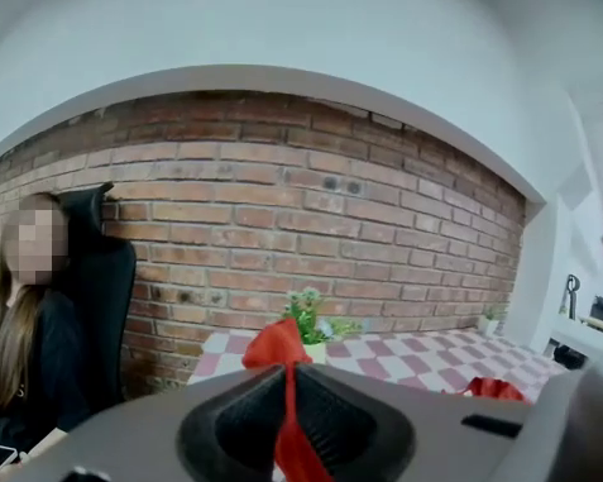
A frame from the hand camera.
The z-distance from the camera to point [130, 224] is 17.4 in.
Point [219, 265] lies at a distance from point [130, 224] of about 11.7 in.
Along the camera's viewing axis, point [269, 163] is 19.8 in out.
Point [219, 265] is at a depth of 19.2 in.
